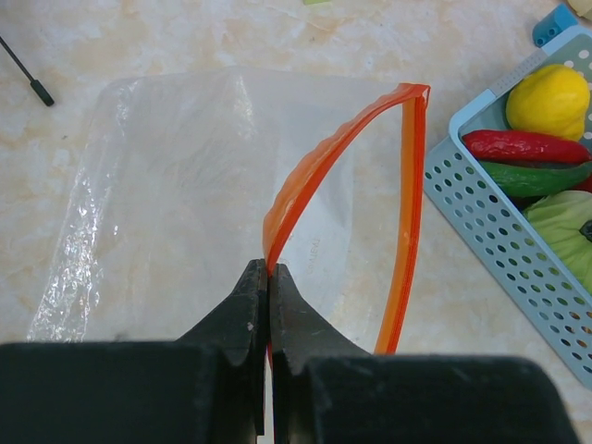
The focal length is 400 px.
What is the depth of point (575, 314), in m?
0.325
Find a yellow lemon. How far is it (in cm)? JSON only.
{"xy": [548, 97], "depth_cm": 37.5}
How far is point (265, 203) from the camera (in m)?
0.362
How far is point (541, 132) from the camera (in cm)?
38.8
